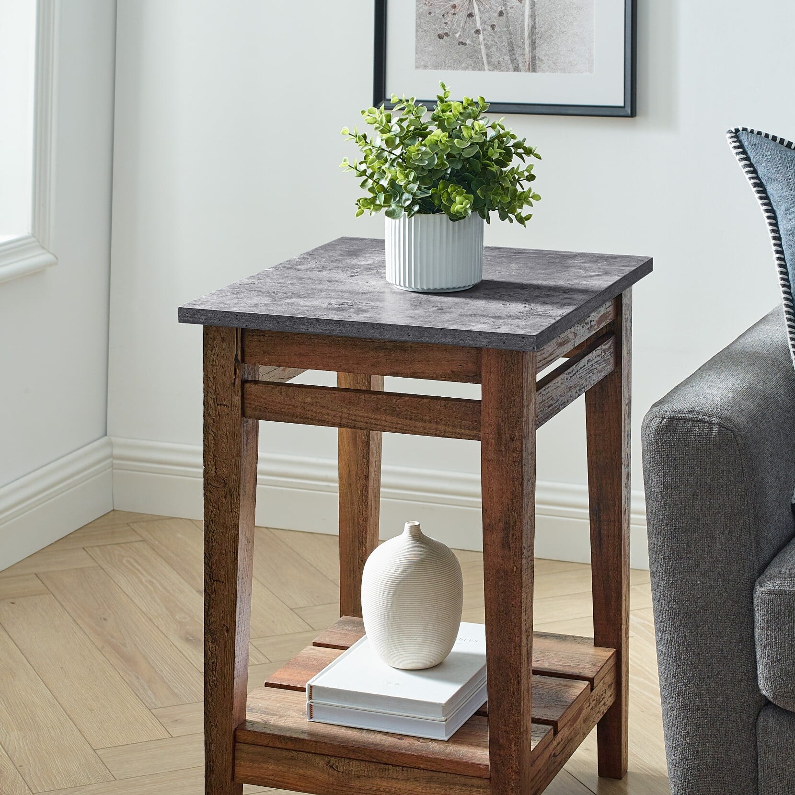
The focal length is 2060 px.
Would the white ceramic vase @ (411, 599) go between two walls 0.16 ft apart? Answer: no
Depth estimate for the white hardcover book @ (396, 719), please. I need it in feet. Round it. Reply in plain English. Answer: About 7 ft from the camera.
